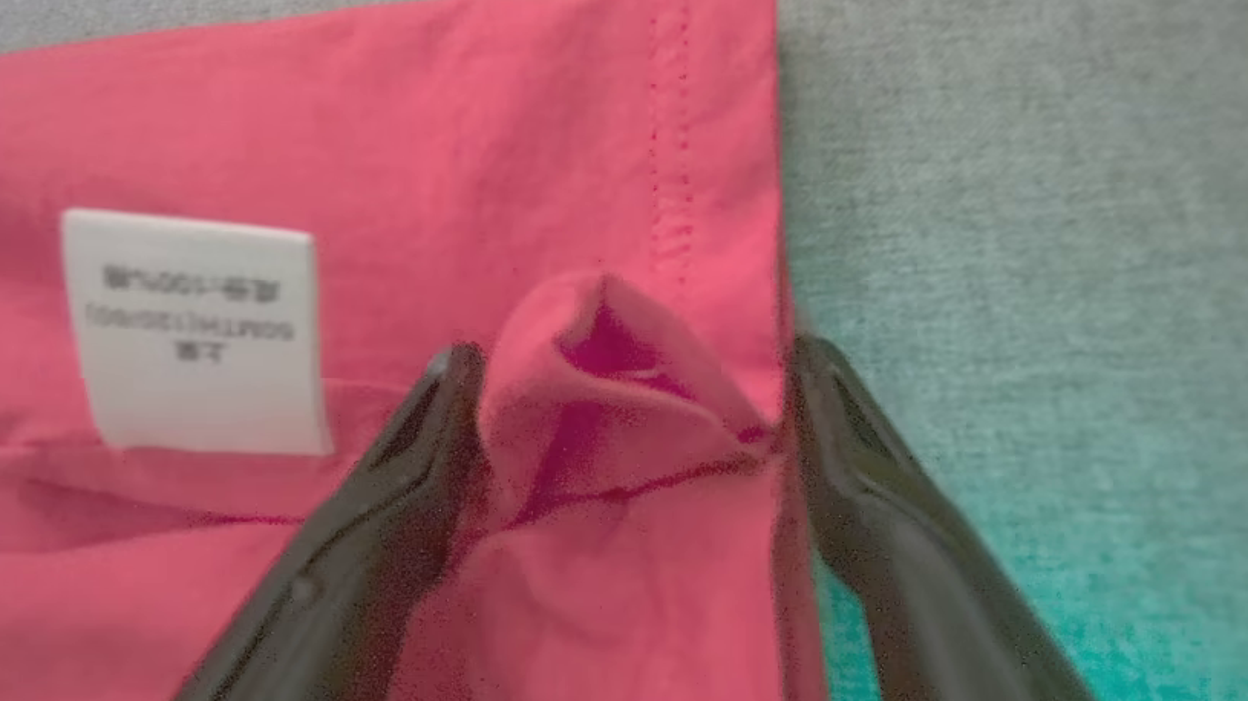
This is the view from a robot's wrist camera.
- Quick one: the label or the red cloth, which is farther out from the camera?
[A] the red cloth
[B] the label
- A
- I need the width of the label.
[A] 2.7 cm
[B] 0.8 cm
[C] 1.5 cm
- A
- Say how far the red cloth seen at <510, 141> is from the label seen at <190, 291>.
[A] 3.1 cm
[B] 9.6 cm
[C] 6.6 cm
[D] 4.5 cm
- D
